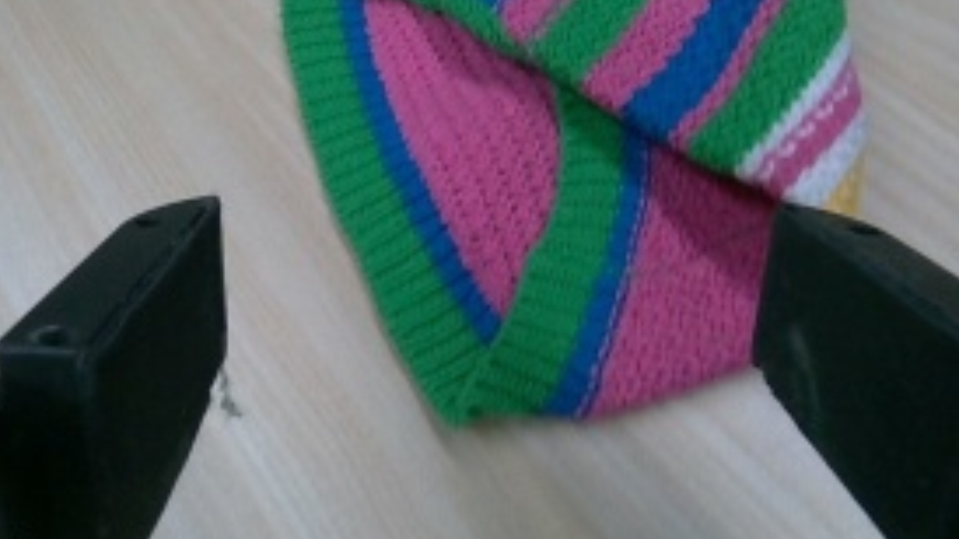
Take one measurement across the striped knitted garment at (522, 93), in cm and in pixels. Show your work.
Actual span ~ 13.3 cm
Edge pixels: (301, 109), (852, 70)
Apparent span = sqrt((852 - 301)**2 + (109 - 70)**2) = 552 px
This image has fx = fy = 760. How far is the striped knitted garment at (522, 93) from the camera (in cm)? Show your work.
Distance from the camera = focal length * actual span / apparent span = 760 * 13.3 / 552 = 18.3 cm
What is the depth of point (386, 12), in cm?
21.8
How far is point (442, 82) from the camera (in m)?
0.21
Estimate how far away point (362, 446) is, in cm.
17.3
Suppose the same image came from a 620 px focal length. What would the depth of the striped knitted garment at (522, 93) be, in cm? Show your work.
Distance from the camera = focal length * actual span / apparent span = 620 * 13.3 / 552 = 14.9 cm
